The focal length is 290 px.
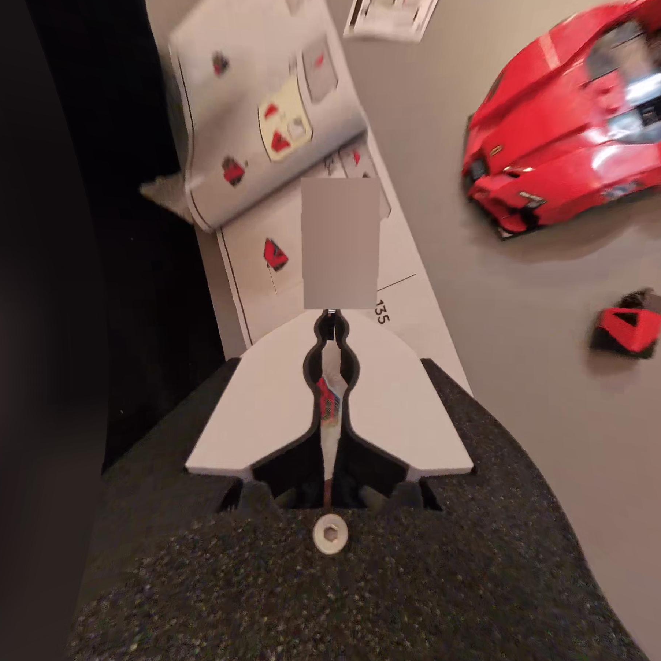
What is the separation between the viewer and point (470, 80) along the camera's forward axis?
0.478 feet

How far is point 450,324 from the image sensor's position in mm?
145

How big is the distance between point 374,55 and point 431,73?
4.0 centimetres

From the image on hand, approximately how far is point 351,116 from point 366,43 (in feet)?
0.194

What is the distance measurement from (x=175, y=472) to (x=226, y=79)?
0.271 meters

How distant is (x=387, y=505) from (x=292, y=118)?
190 millimetres

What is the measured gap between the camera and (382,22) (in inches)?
6.65

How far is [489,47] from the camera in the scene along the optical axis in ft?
0.468

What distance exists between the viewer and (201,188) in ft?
0.646

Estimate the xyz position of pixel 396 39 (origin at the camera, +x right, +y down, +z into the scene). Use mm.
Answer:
(37, -163, 165)

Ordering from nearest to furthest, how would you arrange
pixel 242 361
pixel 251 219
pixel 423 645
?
pixel 423 645 < pixel 242 361 < pixel 251 219

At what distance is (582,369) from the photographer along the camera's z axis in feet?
0.396

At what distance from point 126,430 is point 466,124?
0.282m

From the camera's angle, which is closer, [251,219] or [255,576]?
[255,576]

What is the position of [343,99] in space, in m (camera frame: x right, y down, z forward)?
(0.007, -0.120, 0.153)

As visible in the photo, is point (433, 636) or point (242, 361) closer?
point (433, 636)

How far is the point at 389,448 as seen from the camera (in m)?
0.068

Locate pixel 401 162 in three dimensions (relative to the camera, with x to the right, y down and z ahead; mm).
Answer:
(39, -92, 160)

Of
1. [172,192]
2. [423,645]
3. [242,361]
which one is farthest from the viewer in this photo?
[172,192]

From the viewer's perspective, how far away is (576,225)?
0.406 feet

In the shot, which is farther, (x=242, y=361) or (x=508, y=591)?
(x=242, y=361)

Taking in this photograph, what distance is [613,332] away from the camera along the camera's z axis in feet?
0.355

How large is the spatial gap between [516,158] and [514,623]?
0.462 feet
